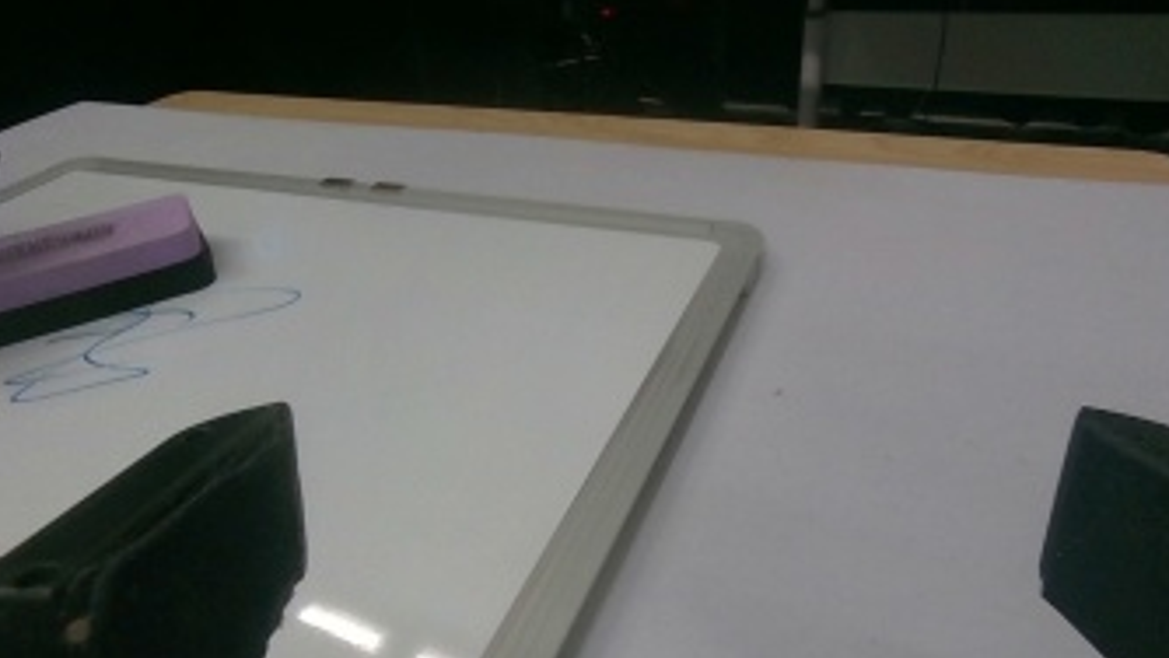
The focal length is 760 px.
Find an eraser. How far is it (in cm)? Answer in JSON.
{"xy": [78, 271], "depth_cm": 31.0}
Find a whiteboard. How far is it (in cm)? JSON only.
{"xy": [477, 334], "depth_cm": 29.1}
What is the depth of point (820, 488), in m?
0.221
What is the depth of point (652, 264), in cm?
31.9
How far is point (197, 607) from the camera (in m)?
0.068
